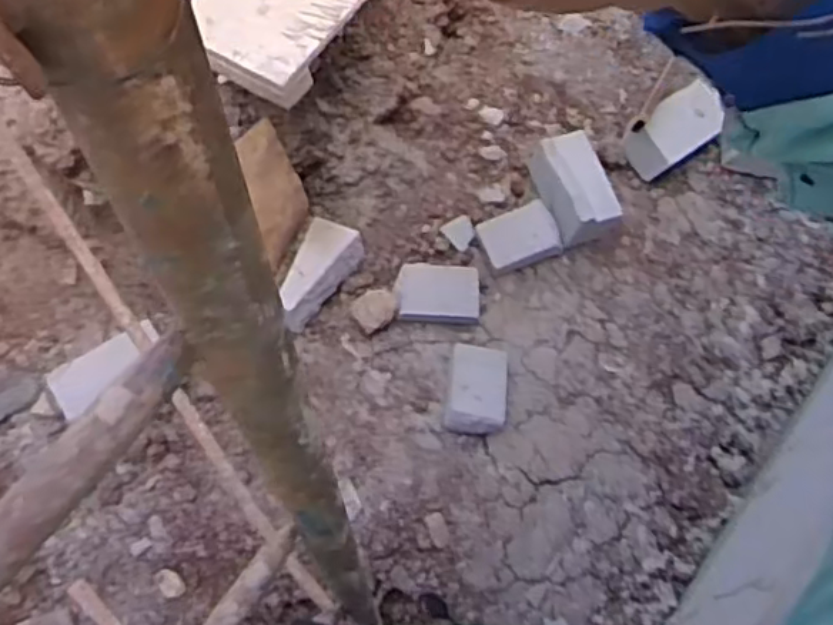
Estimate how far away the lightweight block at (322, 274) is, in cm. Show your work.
Edges: (344, 225), (294, 332)
Actual size ≈ 22.5 cm
Apparent size = √((344 - 294)² + (332 - 225)²) = 118 px
Focal length ≈ 850 px
Depth = focal length × actual size / apparent size = 850 × 22.5 / 118 = 162.1 cm
